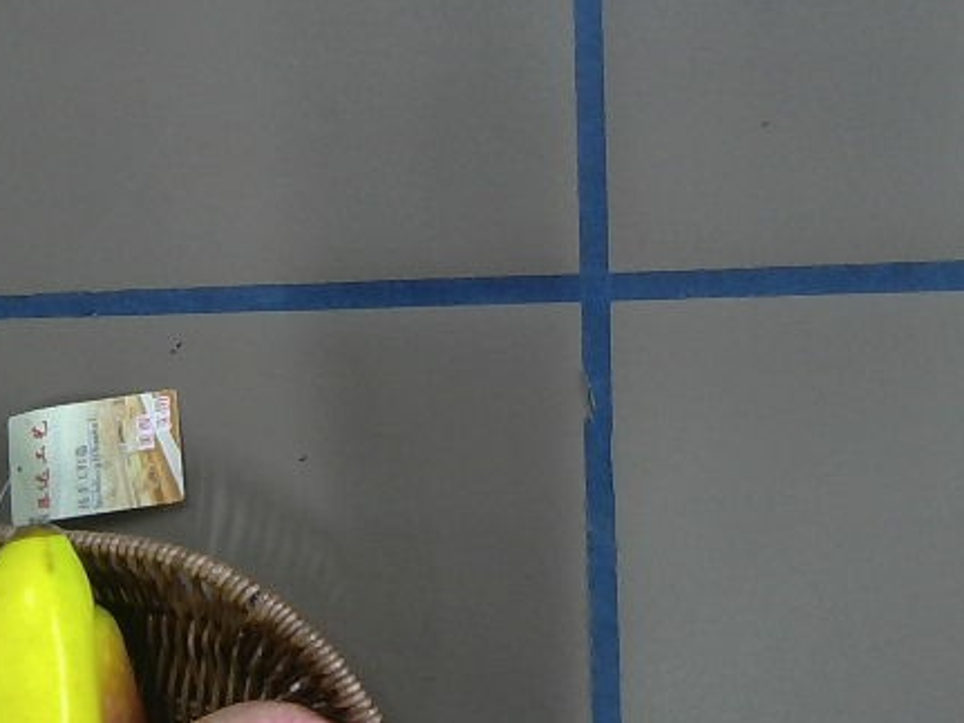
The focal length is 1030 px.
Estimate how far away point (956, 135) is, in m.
0.344
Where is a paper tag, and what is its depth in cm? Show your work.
Location: (97, 457)
Opposite edges: (86, 401), (102, 511)
Size in the image = sqrt((102 - 86)^2 + (511 - 401)^2) = 111 px
True size: about 4.2 cm
Distance from the camera = focal length * true size / size in the image = 1030 * 4.2 / 111 = 39.0 cm
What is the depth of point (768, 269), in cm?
35.4
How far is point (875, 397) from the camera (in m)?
0.346
